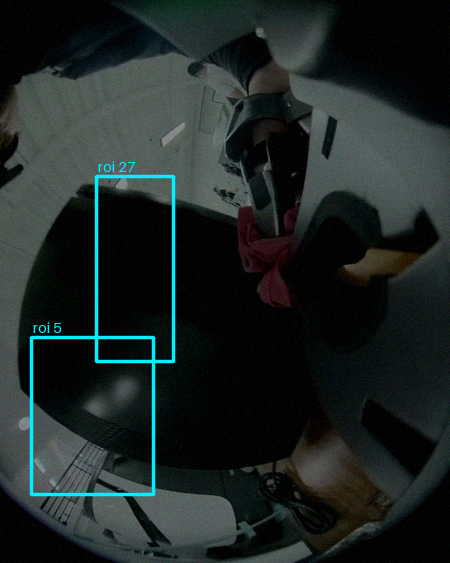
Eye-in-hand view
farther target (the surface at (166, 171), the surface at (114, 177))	The surface at (166, 171)
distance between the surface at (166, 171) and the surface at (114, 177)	1.94 m
